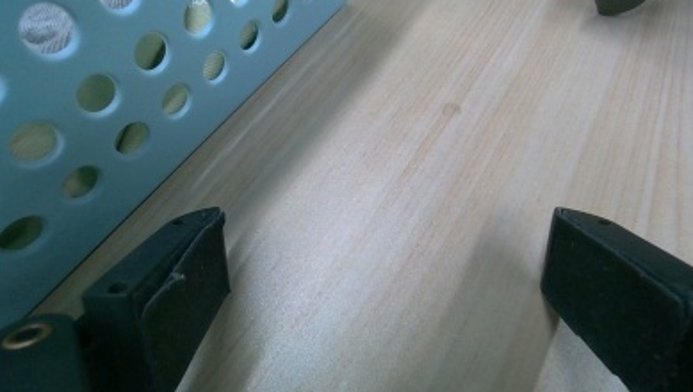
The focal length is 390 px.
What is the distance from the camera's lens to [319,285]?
0.330 ft

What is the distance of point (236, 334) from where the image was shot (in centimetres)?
9.4

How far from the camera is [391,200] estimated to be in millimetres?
114

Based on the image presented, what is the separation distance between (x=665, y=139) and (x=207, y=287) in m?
0.148

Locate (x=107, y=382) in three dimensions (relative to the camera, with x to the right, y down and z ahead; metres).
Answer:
(-0.037, 0.029, 0.060)

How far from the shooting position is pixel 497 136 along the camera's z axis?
12.7 centimetres

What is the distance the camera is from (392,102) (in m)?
0.133

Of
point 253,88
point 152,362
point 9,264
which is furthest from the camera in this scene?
point 253,88

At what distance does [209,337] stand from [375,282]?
0.142 ft

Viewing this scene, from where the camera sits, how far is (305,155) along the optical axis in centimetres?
12.1

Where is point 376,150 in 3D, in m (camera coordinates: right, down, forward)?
(0.010, -0.014, 0.123)

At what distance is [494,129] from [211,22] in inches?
3.57

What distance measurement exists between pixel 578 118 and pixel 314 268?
103mm

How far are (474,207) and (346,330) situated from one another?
0.051m

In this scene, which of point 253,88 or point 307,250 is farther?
point 253,88

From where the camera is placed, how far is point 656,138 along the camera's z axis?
12.8cm

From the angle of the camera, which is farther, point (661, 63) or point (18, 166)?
point (661, 63)

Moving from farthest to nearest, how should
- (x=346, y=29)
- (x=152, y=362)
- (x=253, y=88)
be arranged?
(x=346, y=29) > (x=253, y=88) > (x=152, y=362)

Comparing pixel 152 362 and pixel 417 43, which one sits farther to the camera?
pixel 417 43

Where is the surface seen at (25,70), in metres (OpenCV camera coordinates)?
(-0.053, -0.021, 0.064)

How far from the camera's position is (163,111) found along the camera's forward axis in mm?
97

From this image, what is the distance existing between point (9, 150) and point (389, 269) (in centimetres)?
8.4

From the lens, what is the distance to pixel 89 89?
8.0 cm
